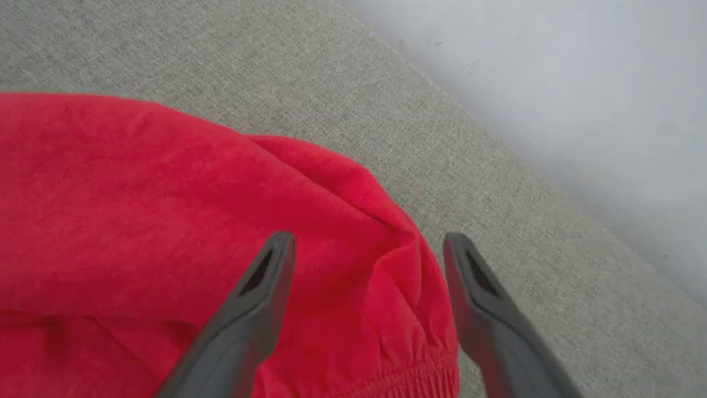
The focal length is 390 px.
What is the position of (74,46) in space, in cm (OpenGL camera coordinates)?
(-12.7, 6.9, -17.6)

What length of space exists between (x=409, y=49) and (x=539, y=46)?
0.105 metres

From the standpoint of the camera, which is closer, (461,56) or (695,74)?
(695,74)

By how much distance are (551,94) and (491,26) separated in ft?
0.212

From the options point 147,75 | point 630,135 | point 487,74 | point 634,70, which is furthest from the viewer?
point 487,74

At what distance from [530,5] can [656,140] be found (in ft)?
0.402

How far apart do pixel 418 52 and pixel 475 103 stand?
64 mm

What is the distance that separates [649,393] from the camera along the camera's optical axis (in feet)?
0.685

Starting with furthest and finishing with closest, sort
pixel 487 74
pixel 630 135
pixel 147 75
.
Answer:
pixel 487 74 → pixel 630 135 → pixel 147 75

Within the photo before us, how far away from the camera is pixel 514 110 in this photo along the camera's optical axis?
299 mm

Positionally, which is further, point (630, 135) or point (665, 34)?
point (630, 135)

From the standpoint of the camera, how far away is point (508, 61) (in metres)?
0.270

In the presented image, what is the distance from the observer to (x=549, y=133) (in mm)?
297

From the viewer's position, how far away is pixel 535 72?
263mm

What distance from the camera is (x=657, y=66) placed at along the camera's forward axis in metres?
0.210

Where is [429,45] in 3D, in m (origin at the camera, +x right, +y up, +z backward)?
(0.060, 0.121, -0.302)

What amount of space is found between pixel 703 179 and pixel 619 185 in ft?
0.180

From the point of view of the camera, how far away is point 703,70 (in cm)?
19.9

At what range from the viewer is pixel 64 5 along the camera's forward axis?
182mm

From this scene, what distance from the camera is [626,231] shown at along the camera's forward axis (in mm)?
324

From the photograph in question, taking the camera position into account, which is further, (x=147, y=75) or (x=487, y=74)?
(x=487, y=74)

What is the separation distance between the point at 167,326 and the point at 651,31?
279 millimetres

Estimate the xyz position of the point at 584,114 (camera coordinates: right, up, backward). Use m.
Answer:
(0.162, 0.059, -0.264)
